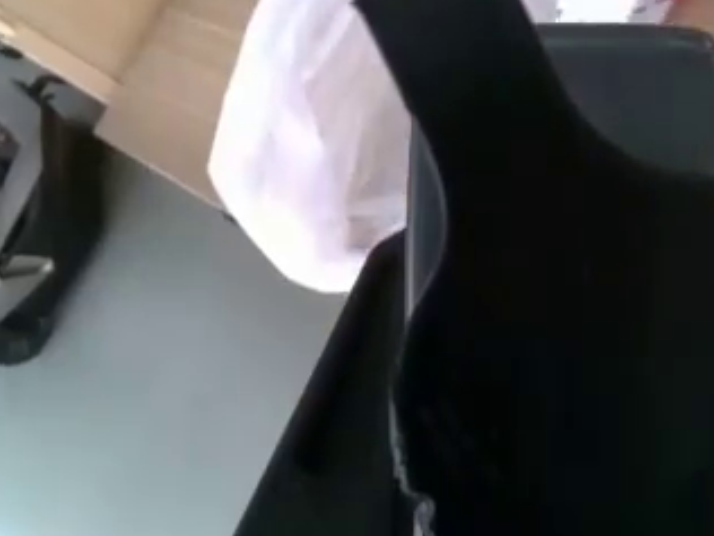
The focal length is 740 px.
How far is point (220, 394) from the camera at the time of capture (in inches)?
58.76

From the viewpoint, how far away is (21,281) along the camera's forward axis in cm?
174.6

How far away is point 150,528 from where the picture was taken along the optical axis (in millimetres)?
1460

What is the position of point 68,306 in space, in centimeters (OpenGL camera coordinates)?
(-66.9, -9.3, -186.2)

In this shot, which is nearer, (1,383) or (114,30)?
(114,30)

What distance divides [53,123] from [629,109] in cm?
189.4

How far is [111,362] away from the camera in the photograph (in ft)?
5.566

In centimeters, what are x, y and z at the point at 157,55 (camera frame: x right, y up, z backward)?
(-17.7, 19.3, -71.0)

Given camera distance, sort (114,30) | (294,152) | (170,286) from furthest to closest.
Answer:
(170,286) → (114,30) → (294,152)

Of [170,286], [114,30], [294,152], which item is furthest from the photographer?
[170,286]

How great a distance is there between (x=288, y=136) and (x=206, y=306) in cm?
119.1

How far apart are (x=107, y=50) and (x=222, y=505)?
91.6cm

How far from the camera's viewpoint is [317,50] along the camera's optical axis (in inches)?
18.21

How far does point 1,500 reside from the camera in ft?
5.680

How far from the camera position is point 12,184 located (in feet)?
5.774

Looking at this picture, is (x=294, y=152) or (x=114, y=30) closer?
(x=294, y=152)

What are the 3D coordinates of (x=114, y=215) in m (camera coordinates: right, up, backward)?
(-0.580, 0.125, -1.911)

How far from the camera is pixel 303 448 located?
0.285ft

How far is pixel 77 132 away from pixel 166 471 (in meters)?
0.864

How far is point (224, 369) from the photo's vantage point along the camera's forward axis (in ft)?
4.953

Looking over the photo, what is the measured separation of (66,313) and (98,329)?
134mm

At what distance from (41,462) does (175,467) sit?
396 mm
